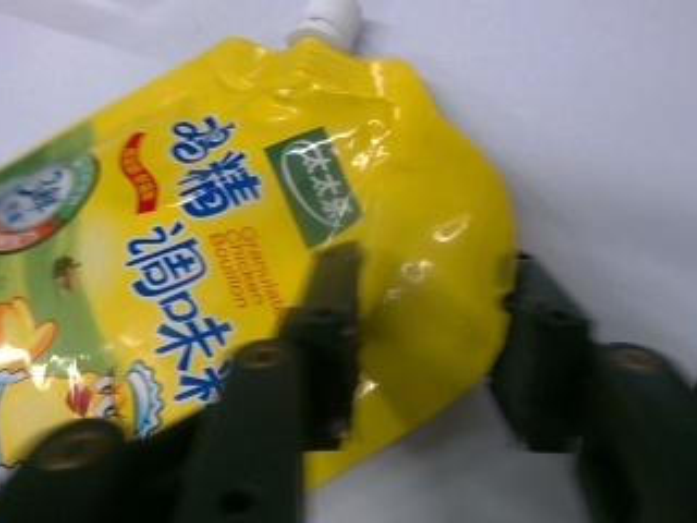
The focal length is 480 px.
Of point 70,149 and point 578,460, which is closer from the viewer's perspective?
point 578,460

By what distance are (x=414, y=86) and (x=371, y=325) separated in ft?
0.232

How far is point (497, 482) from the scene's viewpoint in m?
0.113

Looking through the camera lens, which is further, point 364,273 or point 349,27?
point 349,27

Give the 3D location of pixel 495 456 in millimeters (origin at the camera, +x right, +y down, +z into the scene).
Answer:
(36, 48, 115)

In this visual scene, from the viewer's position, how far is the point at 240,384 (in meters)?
0.066

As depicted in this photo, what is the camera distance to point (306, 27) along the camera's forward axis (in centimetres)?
15.7

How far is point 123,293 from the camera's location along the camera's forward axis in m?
0.128

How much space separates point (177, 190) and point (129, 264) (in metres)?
0.025

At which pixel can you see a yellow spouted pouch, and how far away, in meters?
(184, 219), 0.134 meters

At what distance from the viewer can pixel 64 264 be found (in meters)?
0.135

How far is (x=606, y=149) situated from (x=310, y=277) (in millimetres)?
101

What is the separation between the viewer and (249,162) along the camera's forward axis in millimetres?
139

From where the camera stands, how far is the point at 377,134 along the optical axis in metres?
0.126

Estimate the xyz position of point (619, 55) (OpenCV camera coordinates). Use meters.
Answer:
(0.085, -0.065, 0.143)

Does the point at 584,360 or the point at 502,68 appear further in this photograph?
the point at 502,68

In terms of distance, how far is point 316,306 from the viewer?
79mm

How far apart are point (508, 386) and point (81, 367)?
0.348ft
